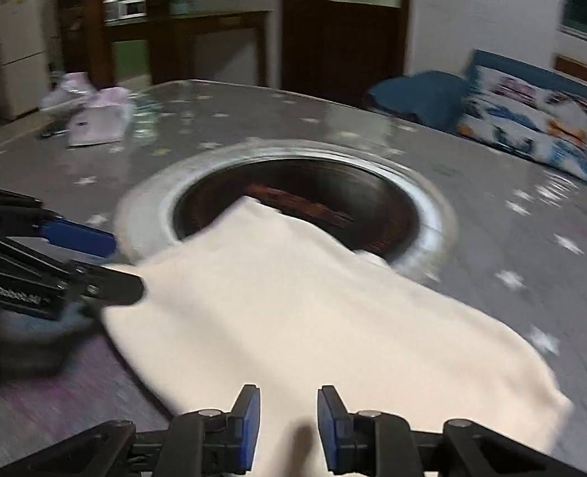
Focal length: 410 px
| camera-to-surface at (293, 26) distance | 242.9 cm |
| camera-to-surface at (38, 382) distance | 20.4 cm |
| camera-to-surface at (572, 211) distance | 41.6 cm |
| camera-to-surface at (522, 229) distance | 36.9 cm |
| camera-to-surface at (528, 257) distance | 32.8 cm |
